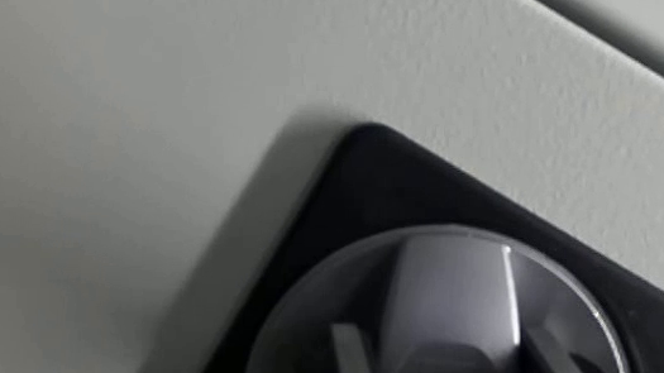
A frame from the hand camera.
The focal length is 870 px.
Depth to the spot at (415, 12), please.
[a] 180 mm [b] 98 mm [c] 54 mm [d] 29 mm
[a]
what is distance of the handle at (449, 297) to the camera
[a] 248 mm [b] 165 mm
[b]
Report the depth value at the spot at (367, 99).
[a] 828 mm [b] 387 mm [c] 181 mm
[c]
How far off is the spot at (201, 166) from the handle at (449, 297)?
[a] 29 mm [b] 57 mm [c] 7 mm [d] 14 mm
[b]
